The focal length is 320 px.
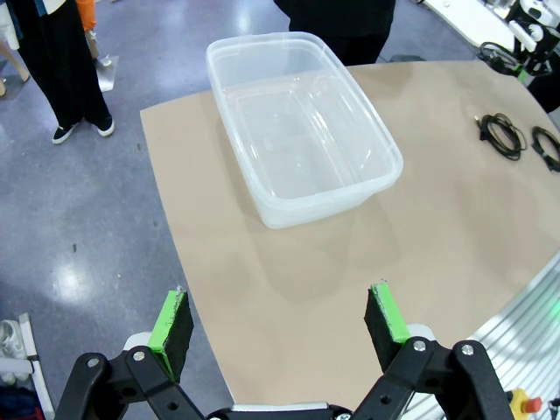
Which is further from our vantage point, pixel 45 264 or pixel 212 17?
pixel 212 17

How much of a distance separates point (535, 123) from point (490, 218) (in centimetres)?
51.6

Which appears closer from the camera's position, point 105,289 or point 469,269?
point 469,269

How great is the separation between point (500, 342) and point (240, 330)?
0.61 meters

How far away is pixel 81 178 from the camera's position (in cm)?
143.2

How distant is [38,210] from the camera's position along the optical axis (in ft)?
4.32

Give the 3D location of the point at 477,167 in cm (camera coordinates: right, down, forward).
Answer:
(42.6, -10.3, 58.7)

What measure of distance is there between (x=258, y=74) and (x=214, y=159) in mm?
195

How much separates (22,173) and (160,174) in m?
1.58

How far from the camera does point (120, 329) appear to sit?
1.17 meters

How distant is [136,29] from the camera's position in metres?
2.02

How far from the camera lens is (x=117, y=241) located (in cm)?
132.7

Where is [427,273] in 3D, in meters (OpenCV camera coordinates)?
(0.238, 0.093, 0.468)

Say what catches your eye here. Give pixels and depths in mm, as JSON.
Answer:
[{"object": "bin", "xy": [328, 197], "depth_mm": 374}]

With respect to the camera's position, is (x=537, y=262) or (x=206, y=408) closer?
(x=537, y=262)

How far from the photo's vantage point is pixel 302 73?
0.57m

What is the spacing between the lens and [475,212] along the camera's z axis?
1.753ft

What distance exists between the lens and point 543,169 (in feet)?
2.09
